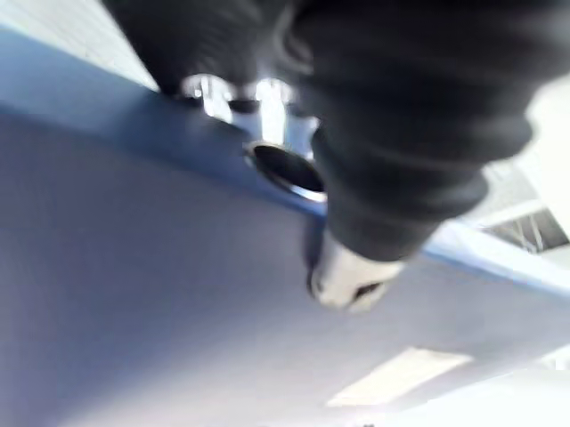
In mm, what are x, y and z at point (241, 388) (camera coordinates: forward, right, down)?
(171, -32, 106)

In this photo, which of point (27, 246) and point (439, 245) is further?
point (439, 245)

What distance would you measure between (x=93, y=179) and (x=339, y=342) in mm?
142

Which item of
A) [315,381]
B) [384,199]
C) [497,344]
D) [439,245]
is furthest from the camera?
[497,344]

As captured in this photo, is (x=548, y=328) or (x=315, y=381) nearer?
(x=315, y=381)

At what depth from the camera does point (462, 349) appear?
7.79 inches

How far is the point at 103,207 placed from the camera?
72mm

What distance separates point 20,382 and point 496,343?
0.29m

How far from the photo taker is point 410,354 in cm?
18.5

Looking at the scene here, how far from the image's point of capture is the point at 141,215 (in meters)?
0.08

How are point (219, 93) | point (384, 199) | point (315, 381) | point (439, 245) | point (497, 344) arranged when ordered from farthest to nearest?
1. point (497, 344)
2. point (315, 381)
3. point (439, 245)
4. point (219, 93)
5. point (384, 199)

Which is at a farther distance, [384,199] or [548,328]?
[548,328]

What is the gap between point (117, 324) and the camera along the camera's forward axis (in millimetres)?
104

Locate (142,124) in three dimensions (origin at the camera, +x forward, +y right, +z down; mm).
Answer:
(72, -40, -25)

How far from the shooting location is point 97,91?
0.07 metres

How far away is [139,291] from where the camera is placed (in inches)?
3.74

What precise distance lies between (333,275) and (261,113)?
0.206 feet

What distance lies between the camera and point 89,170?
0.218ft

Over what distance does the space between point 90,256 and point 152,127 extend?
4.4 cm

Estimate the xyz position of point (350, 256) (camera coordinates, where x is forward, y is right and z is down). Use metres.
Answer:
(0.081, 0.017, 0.011)

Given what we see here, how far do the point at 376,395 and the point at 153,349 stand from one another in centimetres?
20.7

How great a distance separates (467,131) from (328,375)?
0.607 feet

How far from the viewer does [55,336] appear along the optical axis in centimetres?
10.3
